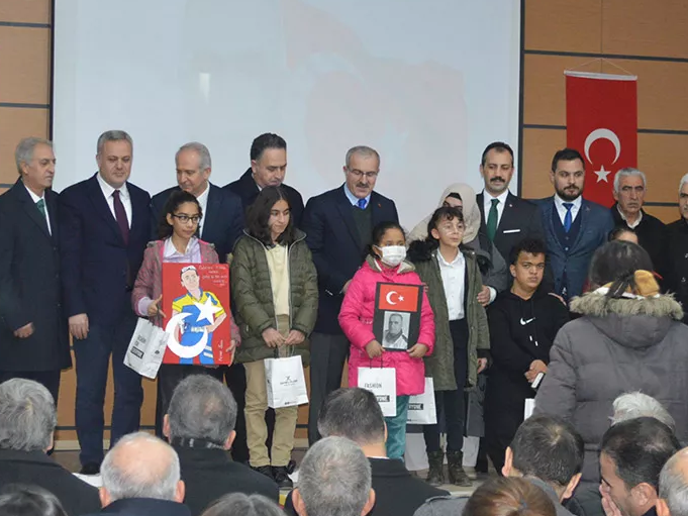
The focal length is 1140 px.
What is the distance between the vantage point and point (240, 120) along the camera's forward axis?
7.20 m

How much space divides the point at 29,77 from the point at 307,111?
1744 mm

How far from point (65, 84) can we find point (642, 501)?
5006 millimetres

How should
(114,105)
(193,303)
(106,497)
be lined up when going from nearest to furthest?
(106,497) < (193,303) < (114,105)

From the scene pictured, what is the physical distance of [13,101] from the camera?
22.6ft

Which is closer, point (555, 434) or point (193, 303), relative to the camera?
point (555, 434)

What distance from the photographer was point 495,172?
601 centimetres

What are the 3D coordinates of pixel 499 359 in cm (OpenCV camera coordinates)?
(76, 50, 559)

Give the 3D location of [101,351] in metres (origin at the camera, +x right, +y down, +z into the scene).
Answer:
(-1.16, 0.45, 5.44)

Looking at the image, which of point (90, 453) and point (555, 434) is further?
point (90, 453)

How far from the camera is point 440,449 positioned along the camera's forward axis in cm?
568

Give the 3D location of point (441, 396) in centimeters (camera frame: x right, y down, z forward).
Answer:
(49, 69, 572)

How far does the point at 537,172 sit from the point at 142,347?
11.4ft

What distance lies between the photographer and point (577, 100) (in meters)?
7.76

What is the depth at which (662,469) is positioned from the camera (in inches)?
104

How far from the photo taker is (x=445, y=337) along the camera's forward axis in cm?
561

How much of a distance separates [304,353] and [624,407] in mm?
2460

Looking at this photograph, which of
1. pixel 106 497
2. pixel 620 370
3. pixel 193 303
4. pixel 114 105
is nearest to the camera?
pixel 106 497

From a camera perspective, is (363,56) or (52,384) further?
(363,56)

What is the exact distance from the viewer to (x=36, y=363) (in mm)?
5306

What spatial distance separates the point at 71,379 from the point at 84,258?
1.73 m

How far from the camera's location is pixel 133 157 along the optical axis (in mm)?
7004

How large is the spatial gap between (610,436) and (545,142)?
4.99 m
